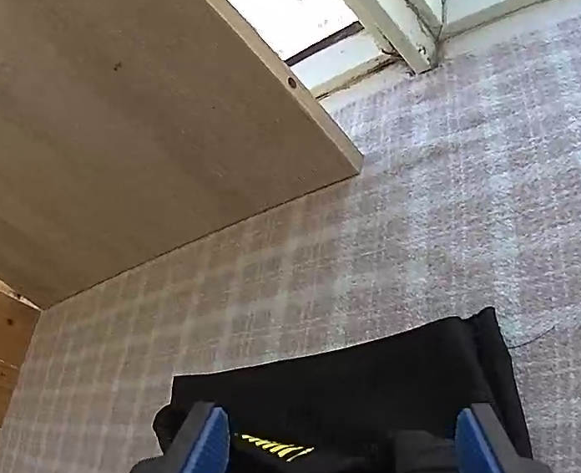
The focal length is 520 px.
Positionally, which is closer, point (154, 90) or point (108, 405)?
point (154, 90)

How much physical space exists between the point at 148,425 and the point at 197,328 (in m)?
0.08

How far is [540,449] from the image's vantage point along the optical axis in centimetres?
16.4

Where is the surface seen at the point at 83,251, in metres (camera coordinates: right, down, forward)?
(-0.215, 0.013, 0.504)

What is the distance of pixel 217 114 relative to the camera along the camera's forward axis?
0.32 meters

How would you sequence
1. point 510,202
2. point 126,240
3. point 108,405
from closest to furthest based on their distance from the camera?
point 510,202, point 108,405, point 126,240

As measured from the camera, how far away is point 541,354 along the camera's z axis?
18.4 centimetres

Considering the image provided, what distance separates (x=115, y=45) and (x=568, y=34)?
0.27 m

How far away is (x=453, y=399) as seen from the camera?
0.19 m

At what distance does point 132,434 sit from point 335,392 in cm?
20.5

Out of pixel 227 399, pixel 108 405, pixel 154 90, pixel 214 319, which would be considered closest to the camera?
pixel 227 399

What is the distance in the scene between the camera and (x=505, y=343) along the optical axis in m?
0.19

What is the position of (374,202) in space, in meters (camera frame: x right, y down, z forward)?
(0.049, -0.020, 0.301)

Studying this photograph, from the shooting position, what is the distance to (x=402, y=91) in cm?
33.9

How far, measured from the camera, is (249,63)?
0.28 m

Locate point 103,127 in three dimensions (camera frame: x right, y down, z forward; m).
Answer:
(-0.136, -0.080, 0.351)

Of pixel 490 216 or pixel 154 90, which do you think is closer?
pixel 490 216

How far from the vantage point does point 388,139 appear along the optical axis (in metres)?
0.32

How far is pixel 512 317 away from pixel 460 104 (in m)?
0.15

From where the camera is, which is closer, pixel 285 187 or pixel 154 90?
pixel 154 90

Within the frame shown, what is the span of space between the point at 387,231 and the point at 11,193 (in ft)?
1.23

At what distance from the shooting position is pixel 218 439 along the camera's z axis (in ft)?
0.35

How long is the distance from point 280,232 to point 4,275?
463 mm
